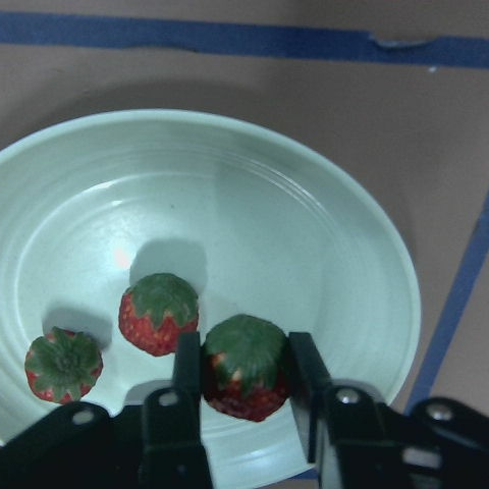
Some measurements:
With respect to the gripper tips, the lateral displacement of the strawberry located at (159, 310) is 31 millimetres left.
Straight-line range from the fingertips to the plate located at (103, 201): 76 millimetres.
To be level with the strawberry located at (159, 310), the gripper must still advance 17 millimetres.
